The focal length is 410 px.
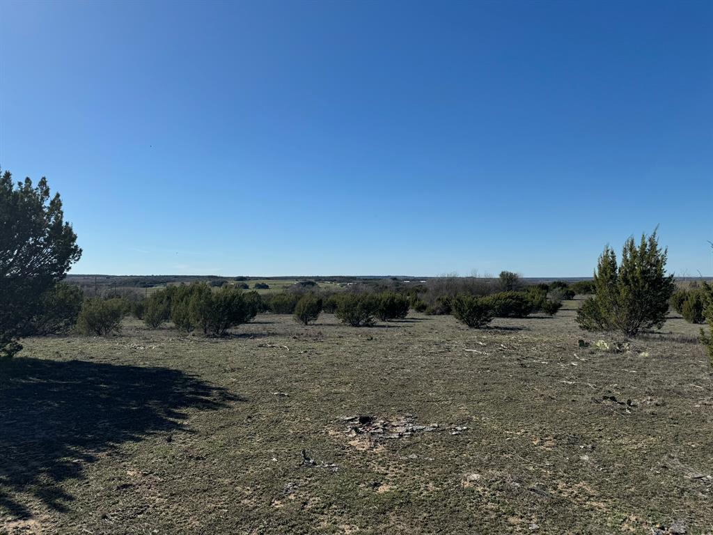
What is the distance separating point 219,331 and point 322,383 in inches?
427

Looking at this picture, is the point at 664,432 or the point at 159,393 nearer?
the point at 664,432

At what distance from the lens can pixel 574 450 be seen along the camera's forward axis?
490 cm

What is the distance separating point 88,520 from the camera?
347cm

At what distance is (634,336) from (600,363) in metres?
6.46

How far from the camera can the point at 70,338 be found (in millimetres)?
15578

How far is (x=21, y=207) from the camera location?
948 centimetres

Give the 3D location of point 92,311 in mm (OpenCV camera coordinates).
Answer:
(-10835, 1784, 16609)

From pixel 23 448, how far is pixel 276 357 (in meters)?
6.70

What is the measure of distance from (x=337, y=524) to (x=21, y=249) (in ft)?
33.9

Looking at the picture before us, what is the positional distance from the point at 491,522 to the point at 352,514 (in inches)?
46.9

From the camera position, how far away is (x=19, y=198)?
9.52 metres

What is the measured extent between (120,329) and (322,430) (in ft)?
56.8

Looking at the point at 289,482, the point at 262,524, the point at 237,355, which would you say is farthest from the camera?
the point at 237,355

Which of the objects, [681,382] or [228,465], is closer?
[228,465]

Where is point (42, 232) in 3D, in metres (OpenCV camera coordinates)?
(-7.74, -0.87, 9.97)

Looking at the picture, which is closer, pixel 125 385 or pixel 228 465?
pixel 228 465

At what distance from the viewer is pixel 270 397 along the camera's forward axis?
728 centimetres

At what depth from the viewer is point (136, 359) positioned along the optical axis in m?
10.9

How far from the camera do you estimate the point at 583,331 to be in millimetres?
17500

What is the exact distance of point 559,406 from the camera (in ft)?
21.9

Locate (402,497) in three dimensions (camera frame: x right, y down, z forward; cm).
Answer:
(43, 218, 385)

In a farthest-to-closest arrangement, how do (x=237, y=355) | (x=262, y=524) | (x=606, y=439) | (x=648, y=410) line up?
1. (x=237, y=355)
2. (x=648, y=410)
3. (x=606, y=439)
4. (x=262, y=524)
